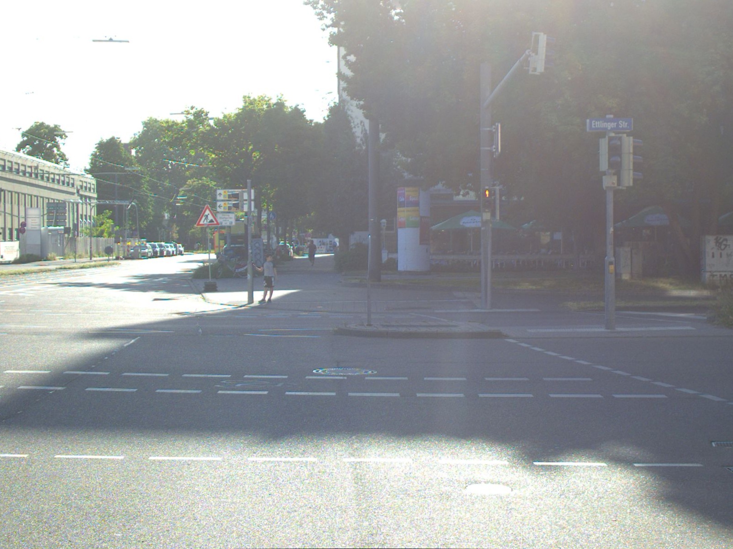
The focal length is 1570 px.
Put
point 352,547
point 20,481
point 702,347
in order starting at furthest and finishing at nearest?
1. point 702,347
2. point 20,481
3. point 352,547

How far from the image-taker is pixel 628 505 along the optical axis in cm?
982

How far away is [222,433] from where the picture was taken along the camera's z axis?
1302 cm

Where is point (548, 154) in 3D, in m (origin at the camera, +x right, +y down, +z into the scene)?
(5.19, -3.40, 44.74)

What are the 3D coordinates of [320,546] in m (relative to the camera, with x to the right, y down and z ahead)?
(-0.24, 1.42, 8.26)

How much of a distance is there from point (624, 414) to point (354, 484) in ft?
17.2

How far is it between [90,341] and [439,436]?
11.6m

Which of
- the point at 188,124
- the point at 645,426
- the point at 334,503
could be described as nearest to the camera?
the point at 334,503

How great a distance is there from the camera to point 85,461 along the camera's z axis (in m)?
11.3

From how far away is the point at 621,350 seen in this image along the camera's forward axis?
22063 millimetres

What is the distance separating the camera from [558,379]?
60.2 feet

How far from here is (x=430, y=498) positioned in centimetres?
981

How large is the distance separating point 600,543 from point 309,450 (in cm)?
410

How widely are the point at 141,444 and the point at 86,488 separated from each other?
2.30 meters

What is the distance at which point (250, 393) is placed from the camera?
16401 millimetres

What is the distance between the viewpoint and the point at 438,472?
36.0 feet

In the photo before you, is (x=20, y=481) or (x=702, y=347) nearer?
(x=20, y=481)

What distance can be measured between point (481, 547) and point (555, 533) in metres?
0.62

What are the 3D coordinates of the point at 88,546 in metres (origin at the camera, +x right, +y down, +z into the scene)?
(-1.45, 1.41, 8.16)

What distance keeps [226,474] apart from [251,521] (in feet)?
5.87

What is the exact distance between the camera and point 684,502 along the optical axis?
9955 mm

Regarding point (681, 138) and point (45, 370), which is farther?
point (681, 138)

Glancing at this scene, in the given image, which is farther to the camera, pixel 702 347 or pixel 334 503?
pixel 702 347
